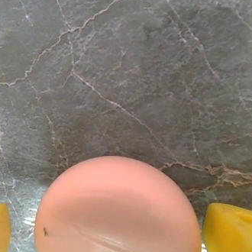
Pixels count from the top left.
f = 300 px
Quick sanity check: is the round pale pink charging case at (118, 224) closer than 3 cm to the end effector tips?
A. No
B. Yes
B. Yes
